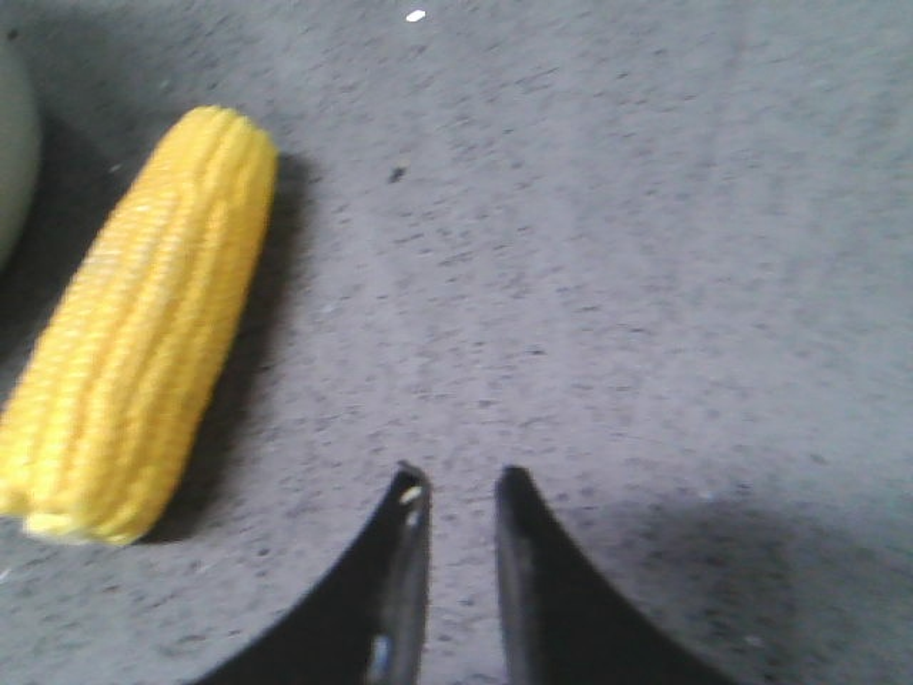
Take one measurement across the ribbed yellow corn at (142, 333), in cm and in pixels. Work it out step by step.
Real size ≈ 15.2 cm
Edges: (50, 537), (241, 116)
Size in pixels = √((241 − 50)² + (537 − 116)²) = 462 px
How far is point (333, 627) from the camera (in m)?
0.070
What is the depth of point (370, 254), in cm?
26.6
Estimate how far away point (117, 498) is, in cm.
19.3
